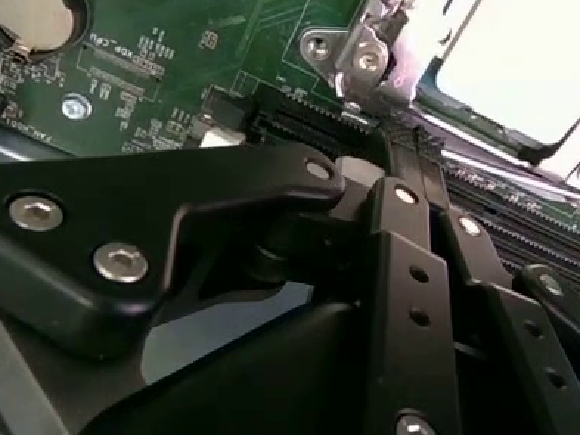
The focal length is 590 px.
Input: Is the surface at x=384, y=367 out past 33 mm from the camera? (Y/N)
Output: Y
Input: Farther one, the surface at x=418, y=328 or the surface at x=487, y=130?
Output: surface at x=487, y=130
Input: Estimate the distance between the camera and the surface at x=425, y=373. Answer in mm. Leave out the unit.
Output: 72
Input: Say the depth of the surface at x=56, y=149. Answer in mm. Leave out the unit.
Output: 178
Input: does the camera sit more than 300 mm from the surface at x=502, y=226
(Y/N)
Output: N
